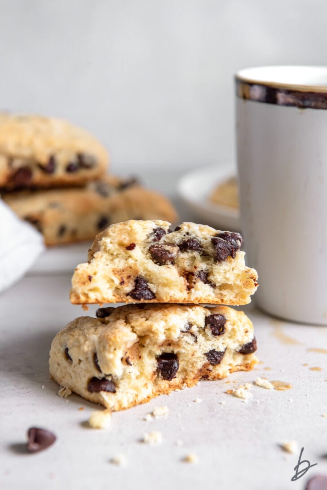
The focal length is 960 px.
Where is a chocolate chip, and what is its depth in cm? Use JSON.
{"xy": [226, 245], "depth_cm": 33.2}
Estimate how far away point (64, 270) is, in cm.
46.1
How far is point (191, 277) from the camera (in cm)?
33.1
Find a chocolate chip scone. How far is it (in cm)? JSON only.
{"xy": [149, 351], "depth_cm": 33.1}
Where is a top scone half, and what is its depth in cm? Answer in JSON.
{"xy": [164, 265], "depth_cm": 32.9}
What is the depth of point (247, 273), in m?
0.332
